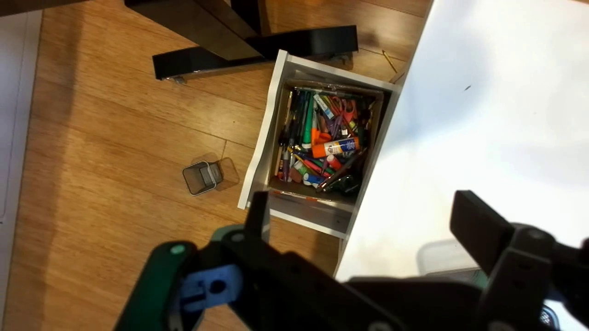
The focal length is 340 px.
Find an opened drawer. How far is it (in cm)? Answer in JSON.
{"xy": [262, 128], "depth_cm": 69.4}
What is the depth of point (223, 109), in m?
1.167
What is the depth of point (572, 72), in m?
0.338
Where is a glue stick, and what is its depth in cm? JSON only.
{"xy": [336, 147], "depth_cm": 73.1}
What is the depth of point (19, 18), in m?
1.146
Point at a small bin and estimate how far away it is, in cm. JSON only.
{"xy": [199, 178], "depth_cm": 116.0}
